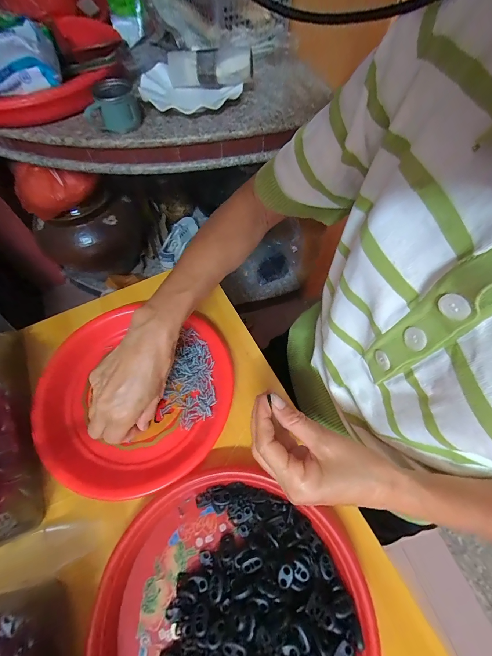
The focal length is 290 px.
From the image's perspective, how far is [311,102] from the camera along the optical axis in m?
0.505

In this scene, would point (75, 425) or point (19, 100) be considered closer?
point (75, 425)

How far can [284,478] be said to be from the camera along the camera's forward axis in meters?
0.227

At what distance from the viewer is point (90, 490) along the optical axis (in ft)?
0.933

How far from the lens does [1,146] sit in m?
0.511

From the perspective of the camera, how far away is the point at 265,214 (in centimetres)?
34.9

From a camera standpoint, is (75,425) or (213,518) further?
(75,425)

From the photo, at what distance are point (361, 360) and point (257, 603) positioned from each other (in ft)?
0.761

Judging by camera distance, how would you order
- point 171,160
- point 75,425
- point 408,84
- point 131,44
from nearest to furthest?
point 408,84 < point 75,425 < point 171,160 < point 131,44

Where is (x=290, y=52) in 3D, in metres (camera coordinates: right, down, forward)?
(0.086, -0.537, 0.562)

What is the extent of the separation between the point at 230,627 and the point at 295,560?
0.073m

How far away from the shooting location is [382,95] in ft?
0.697

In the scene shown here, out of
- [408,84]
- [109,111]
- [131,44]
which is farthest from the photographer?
[131,44]

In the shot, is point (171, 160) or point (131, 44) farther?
point (131, 44)

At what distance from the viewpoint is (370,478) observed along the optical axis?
0.733ft

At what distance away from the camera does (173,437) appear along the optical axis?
0.337 meters

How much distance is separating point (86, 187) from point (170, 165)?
1.114 feet

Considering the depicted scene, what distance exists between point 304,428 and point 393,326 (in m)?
0.111

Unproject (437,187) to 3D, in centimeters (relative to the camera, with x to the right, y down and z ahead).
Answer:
(12.2, -9.0, 18.7)

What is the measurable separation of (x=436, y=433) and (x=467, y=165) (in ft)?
0.567

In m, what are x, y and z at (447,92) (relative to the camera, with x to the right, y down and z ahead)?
(0.126, -0.148, 0.183)

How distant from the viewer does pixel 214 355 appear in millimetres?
368

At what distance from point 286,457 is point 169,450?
0.519 feet
